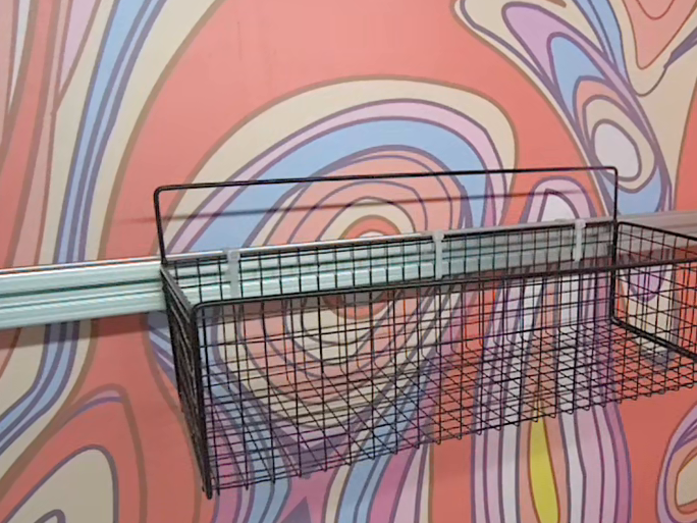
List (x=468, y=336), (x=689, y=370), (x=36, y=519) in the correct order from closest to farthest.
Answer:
(x=36, y=519) < (x=468, y=336) < (x=689, y=370)

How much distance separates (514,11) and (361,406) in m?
0.339

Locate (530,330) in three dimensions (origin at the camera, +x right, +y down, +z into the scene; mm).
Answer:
(167, 59, 592)

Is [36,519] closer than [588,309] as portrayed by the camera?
Yes

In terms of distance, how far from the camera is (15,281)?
462 millimetres

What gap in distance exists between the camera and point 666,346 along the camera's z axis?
57.2 cm

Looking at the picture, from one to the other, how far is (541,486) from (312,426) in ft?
0.802

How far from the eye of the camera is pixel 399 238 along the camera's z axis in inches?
20.24

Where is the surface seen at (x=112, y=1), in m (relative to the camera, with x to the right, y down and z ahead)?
(-0.143, -0.156, 0.493)

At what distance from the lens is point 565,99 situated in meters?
0.602

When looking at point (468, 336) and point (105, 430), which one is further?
point (468, 336)

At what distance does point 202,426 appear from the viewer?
33.8 centimetres

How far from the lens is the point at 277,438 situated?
547 mm

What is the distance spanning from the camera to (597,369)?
0.619 metres

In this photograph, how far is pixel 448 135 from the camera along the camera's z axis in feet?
1.881

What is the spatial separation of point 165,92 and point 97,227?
0.316 feet

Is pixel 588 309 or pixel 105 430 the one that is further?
pixel 588 309

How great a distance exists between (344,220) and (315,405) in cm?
13.9

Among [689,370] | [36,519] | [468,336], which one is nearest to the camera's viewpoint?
[36,519]

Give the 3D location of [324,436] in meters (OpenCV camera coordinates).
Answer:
(-0.013, 0.132, 0.559)

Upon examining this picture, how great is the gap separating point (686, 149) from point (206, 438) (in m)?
0.539

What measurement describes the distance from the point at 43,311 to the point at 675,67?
22.36 inches

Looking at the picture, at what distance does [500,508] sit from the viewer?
2.055 ft
